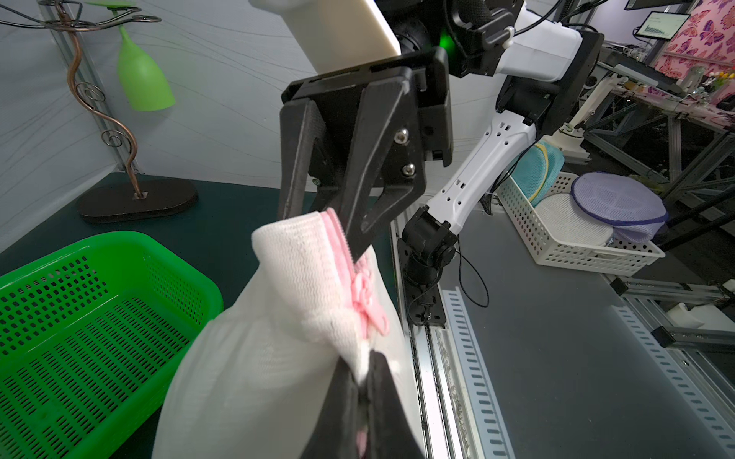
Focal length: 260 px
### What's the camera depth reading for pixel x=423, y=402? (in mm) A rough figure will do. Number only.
372

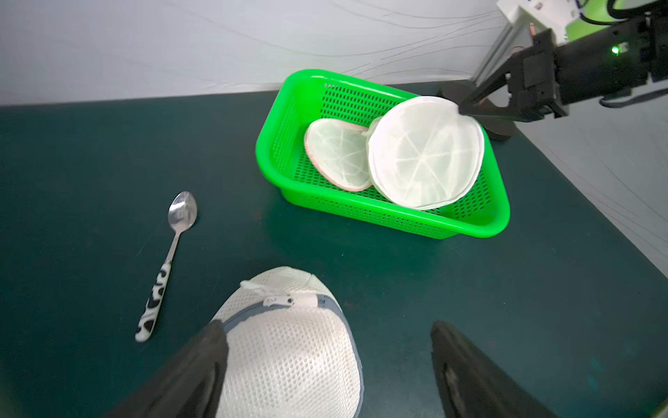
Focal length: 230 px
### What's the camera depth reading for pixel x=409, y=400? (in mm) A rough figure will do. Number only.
279

